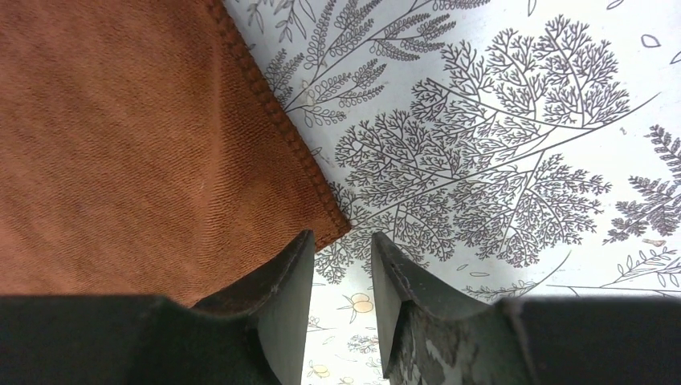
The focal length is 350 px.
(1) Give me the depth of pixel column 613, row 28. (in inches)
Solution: 4.5in
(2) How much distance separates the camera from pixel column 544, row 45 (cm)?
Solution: 11.8cm
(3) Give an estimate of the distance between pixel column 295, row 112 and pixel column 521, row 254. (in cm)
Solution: 12.2cm
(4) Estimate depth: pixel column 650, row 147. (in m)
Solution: 0.131m
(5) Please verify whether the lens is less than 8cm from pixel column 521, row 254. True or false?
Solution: false
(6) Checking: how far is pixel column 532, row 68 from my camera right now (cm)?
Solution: 12.2cm
